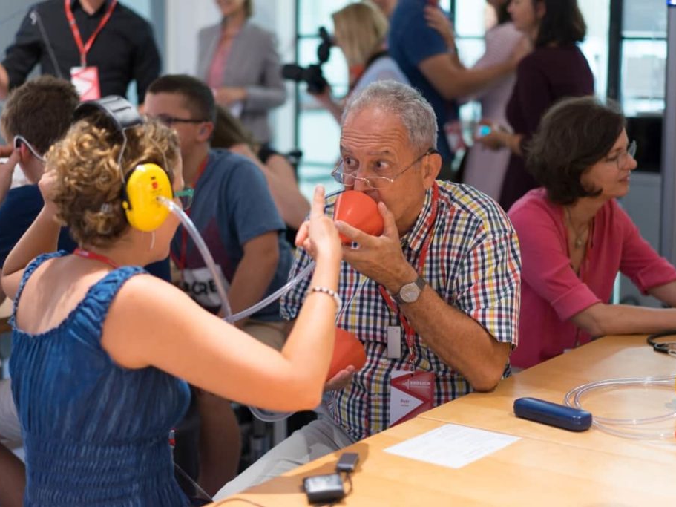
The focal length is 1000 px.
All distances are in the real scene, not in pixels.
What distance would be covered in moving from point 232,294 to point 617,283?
6.93 ft

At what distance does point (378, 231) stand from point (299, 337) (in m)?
0.52

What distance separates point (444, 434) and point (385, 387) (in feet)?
1.54

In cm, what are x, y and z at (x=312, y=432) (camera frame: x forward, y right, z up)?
(226, -6, -40)

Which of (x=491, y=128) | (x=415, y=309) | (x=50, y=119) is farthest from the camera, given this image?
(x=491, y=128)

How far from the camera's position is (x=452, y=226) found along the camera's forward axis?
2.20 m

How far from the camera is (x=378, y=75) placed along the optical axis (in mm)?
4204

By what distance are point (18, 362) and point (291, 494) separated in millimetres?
556

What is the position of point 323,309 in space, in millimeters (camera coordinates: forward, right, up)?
(1621, -24, -90)

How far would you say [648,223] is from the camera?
448 centimetres

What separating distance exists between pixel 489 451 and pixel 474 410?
0.24 meters

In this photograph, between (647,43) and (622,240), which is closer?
(622,240)

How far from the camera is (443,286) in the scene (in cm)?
221

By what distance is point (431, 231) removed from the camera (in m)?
2.22

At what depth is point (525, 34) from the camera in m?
4.04

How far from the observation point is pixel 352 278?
230cm

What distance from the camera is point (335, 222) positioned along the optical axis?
1.98 meters

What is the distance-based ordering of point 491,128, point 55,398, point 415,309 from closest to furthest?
point 55,398, point 415,309, point 491,128

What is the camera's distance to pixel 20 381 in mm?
1729

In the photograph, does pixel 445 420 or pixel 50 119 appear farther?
pixel 50 119

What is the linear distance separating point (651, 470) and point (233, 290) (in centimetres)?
179

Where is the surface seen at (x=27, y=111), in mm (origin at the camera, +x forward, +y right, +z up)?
(2764, -855, 391)
